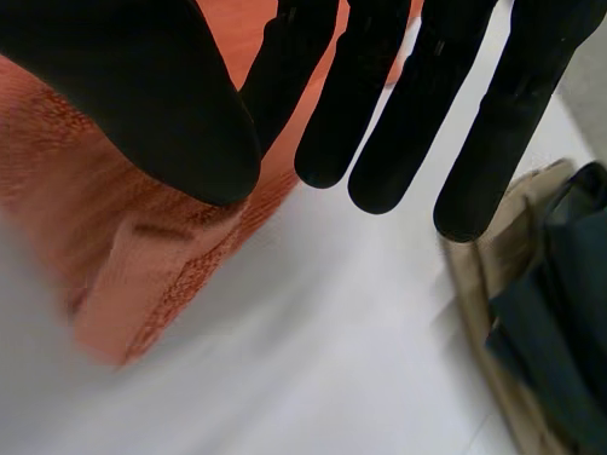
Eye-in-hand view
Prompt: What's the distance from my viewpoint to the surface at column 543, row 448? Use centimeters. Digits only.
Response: 29.8

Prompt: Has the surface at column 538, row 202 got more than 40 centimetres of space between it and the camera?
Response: No

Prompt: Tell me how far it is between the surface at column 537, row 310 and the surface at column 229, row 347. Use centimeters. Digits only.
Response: 15.8

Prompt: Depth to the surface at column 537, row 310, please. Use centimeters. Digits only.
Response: 24.4

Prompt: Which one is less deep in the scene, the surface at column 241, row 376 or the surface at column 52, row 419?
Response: surface at column 52, row 419

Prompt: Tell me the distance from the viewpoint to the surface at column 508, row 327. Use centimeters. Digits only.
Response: 25.4

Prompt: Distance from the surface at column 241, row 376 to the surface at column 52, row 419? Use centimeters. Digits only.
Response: 7.4

